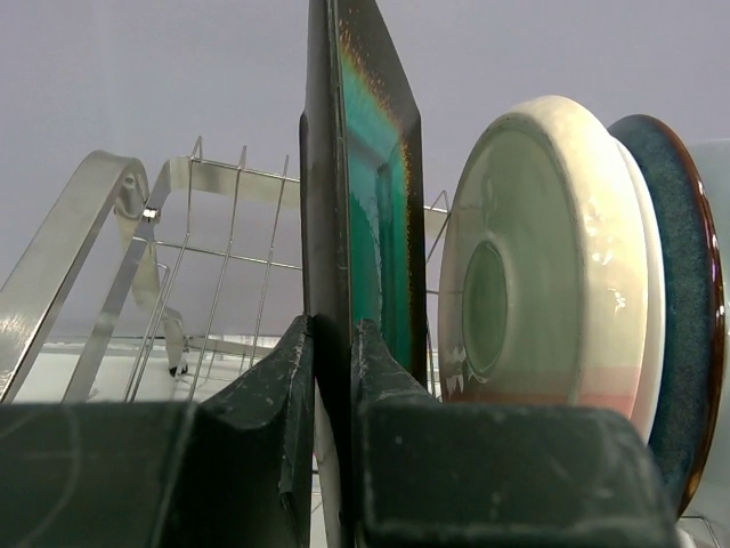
Operator: what is the distance from camera to the spot at (493, 39) minus the distance to the spot at (602, 143)
In m, please. No need to be exact.
Robot: Close to 0.18 m.
Operator: Find the depth of the spot at (622, 335). In m, please. No need to be exact.
Robot: It's about 0.15 m away.
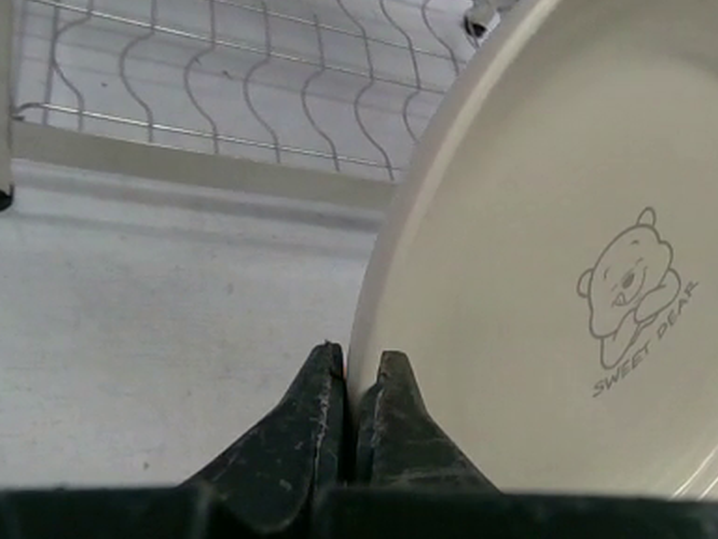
Operator: what is the distance from camera to the spot at (271, 207) minus the distance to the spot at (222, 161)
In m, please. No need to be exact.
Robot: Close to 0.09 m.
Operator: Find the depth of the spot at (163, 290). In m, please. No need to be exact.
Robot: It's about 0.43 m away.
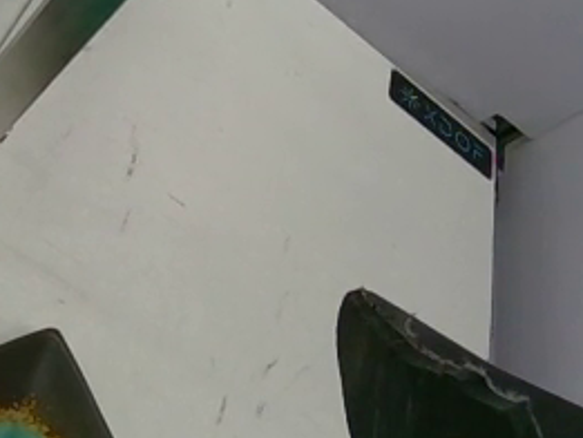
Operator: what is the distance from camera to the spot at (548, 331) minus the distance to the spot at (523, 410)
In m, please. No need to be exact.
Robot: Close to 0.54 m.
Operator: Find the depth of the spot at (434, 92). In m, please. No need to be exact.
Robot: It's about 0.72 m away.
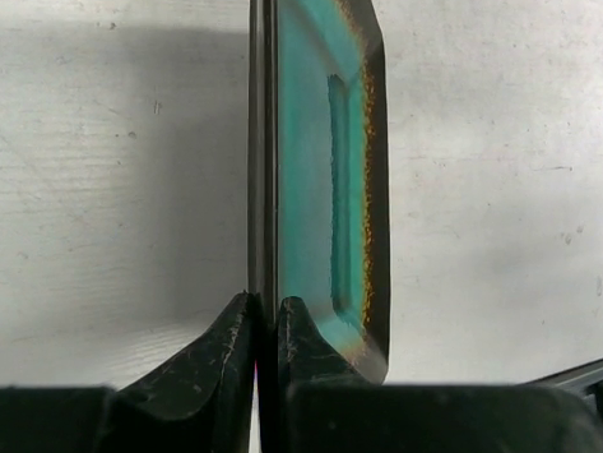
Operator: what is the distance from camera to the spot at (102, 299) minus the distance to the spot at (269, 336)
In m, please. No need to be exact.
Robot: Close to 0.12 m.
Operator: Find the depth of the spot at (434, 171). In m, please. No need to be exact.
Robot: It's about 0.34 m away.
